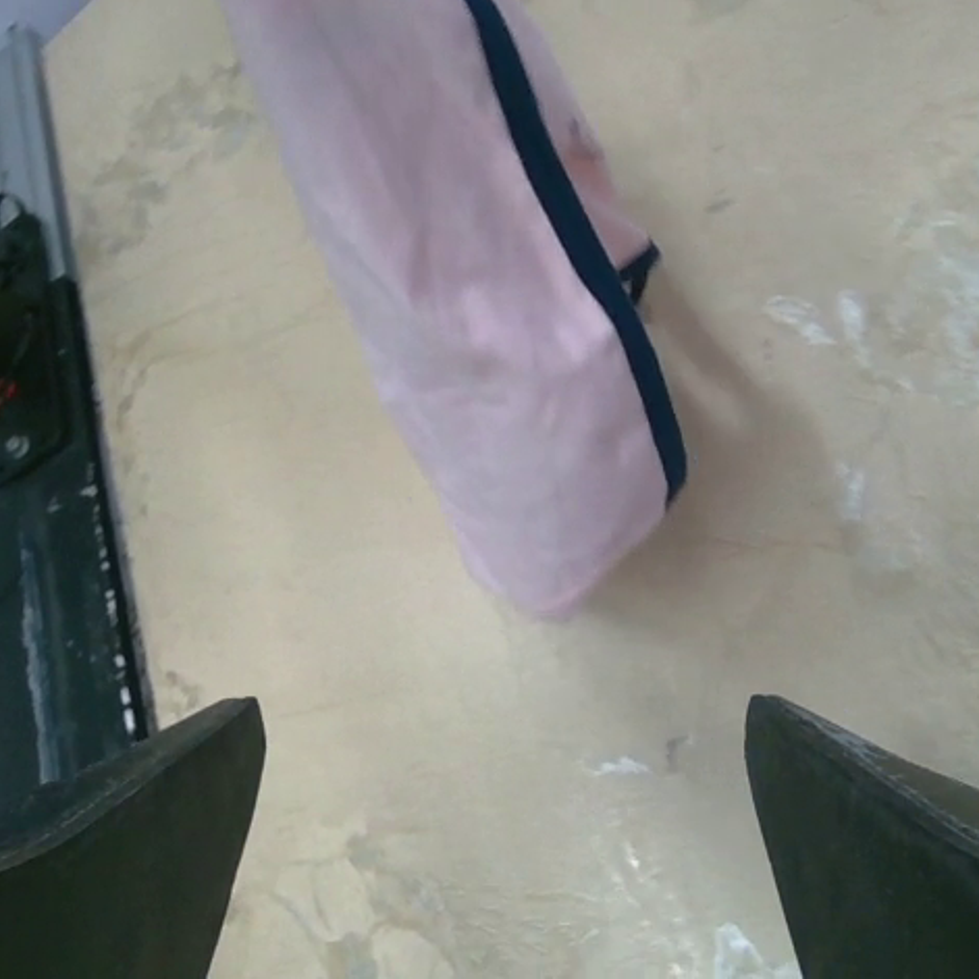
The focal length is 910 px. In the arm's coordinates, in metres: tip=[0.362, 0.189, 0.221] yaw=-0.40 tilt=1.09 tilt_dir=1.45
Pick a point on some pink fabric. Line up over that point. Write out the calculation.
Pink fabric: at (510, 395)
Where the gripper would land: (765, 733)
Gap right in the image: about -0.019 m
Gap up in the image: about 0.075 m
Image right, in the arm's axes = (cos(yaw), sin(yaw)) = (cos(-0.40), sin(-0.40)) = (0.921, -0.389)
Image up, in the arm's axes = (-sin(yaw), cos(yaw)) = (0.389, 0.921)
Move = gap right * image right + gap up * image up = -0.019 * (0.921, -0.389) + 0.075 * (0.389, 0.921) = (0.012, 0.076) m
Target = tip + move = (0.362, 0.189) + (0.012, 0.076) = (0.374, 0.265) m
Length of the move = sqrt(0.012^2 + 0.076^2) = 0.077 m
Lined up before the move (within 0.02 m)? 0.077 >= 0.02, so no
